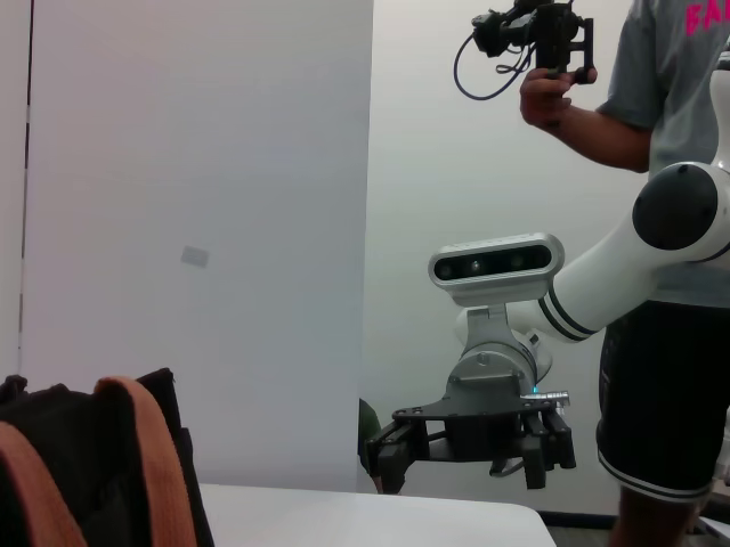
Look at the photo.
farther object (the person | point (495, 162))	point (495, 162)
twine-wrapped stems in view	no
d(point (260, 215), point (351, 508))	36.1 cm
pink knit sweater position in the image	no pink knit sweater visible
